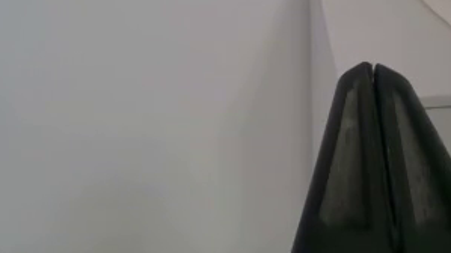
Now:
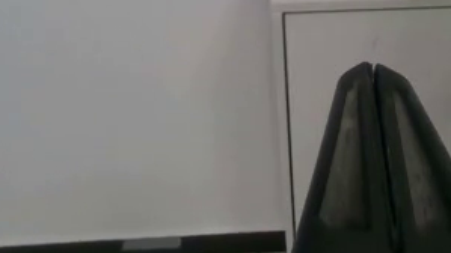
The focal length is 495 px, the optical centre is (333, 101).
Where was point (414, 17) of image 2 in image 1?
out of view
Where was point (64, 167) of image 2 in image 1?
[66, 228]
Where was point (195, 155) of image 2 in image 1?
[215, 215]
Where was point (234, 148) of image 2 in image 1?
[260, 207]
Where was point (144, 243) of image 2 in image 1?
out of view
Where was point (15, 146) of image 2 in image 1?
[11, 206]
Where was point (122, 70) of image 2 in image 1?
[135, 125]
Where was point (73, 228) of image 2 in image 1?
out of view
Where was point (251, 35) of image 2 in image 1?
[286, 87]
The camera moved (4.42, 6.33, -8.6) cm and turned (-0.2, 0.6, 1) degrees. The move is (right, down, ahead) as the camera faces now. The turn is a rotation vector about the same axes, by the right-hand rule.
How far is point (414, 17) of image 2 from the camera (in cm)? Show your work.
In image 1: out of view, so can't triangulate
Estimated depth ~ 36.3 cm
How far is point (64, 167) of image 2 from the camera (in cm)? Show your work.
In image 1: (66, 228)
Lens distortion: small
With the camera's turn undone = (66, 228) rotated by (0.2, -0.6, -1) degrees = (62, 232)
Parallax in y = 232 - 167 = 65 px
Pixels from centre = 232 - 101 = 131 px
Depth = (focal length * move down - pixels from centre * move ahead) / parallax = (495 * 6.33 - 131 * (-8.6)) / 65 = (3133.35 - (-1126.6)) / 65 = 4259.95 / 65 = 65.5 cm
